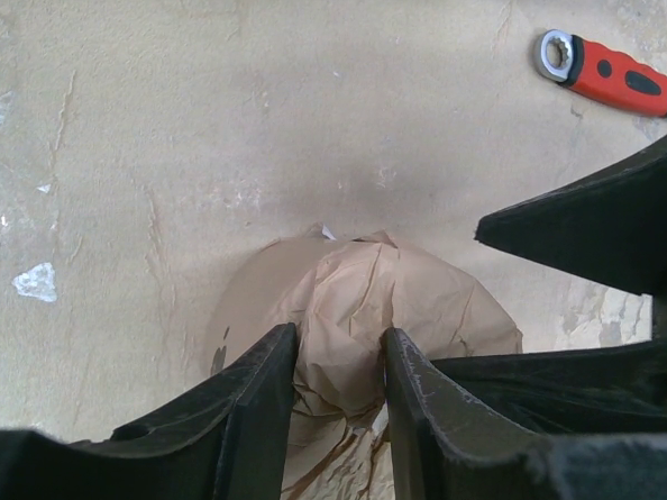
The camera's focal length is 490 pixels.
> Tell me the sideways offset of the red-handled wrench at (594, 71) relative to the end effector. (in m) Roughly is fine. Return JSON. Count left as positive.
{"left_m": -0.17}
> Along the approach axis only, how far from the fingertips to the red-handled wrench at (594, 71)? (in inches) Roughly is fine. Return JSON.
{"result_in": 9}
